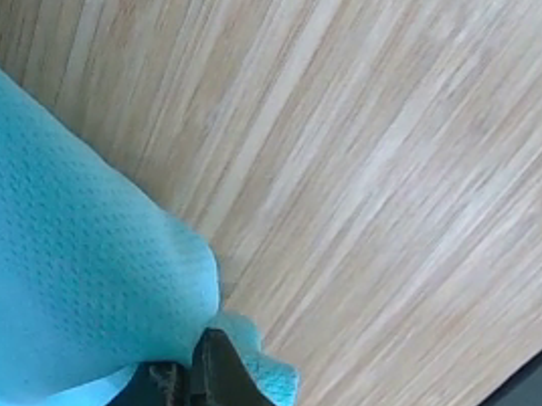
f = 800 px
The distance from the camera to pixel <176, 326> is 13.2 centimetres.
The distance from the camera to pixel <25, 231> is 11.7 centimetres.
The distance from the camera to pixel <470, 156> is 16.4 centimetres.
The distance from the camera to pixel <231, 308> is 18.4 centimetres.
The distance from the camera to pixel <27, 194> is 11.5 centimetres.
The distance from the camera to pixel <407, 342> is 22.3 centimetres.
